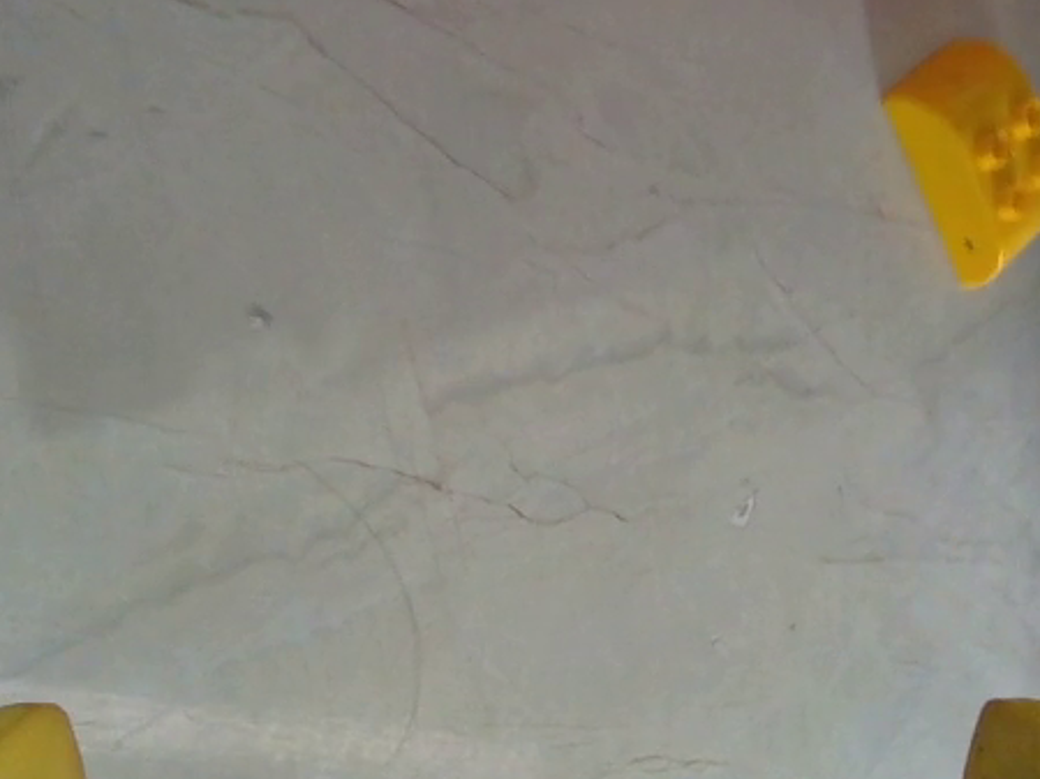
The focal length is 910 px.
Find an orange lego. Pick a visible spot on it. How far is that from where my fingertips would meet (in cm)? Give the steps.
Where the fingertips would meet: pixel (521, 753), depth ~ 9.3 cm
Orange lego: pixel (967, 112), depth ~ 24.0 cm
Ahead = object depth - fingertip depth = 24.0 - 9.3 = 14.7 cm
Right of the fingertips ~ 12.0 cm
Down from the fingertips ~ -11.5 cm
Total distance = sqrt(ahead**2 + right**2 + down**2) = sqrt(14.7**2 + 12.0**2 + (-11.5)**2) = 22.2 cm
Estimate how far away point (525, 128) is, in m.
0.206
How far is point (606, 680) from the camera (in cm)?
23.3
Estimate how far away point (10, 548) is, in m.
0.171
